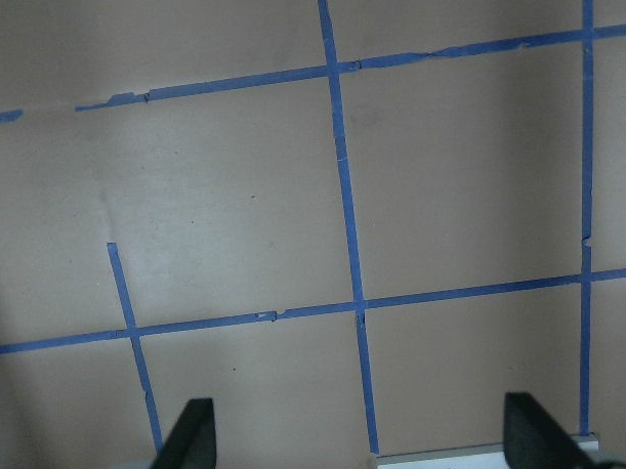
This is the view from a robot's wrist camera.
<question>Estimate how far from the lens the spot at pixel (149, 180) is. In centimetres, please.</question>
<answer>47.5 cm</answer>
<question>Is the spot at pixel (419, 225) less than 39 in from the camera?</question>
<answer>yes</answer>
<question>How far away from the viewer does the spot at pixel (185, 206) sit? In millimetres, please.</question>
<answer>481 mm</answer>
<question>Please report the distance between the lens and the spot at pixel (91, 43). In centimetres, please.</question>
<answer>44.3 cm</answer>
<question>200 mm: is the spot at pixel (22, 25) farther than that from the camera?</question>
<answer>yes</answer>
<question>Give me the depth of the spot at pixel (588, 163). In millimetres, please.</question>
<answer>463 mm</answer>
